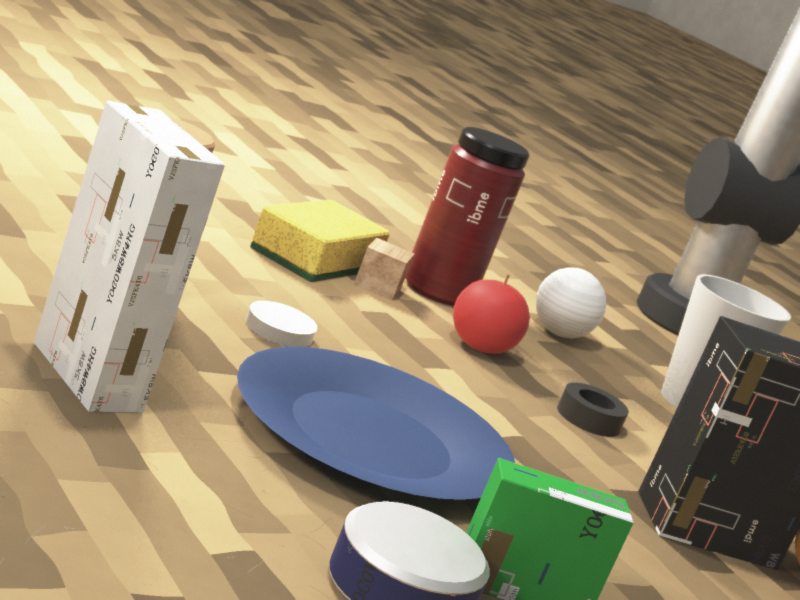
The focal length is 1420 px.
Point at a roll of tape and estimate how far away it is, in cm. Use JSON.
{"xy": [592, 409], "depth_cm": 111.9}
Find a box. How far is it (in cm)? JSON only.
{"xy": [733, 450], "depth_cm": 96.8}
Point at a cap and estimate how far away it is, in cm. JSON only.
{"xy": [281, 324], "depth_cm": 107.0}
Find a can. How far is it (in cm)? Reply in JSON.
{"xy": [406, 556], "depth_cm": 75.9}
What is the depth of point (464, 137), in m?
1.257
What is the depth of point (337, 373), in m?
1.024
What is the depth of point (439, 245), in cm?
127.2
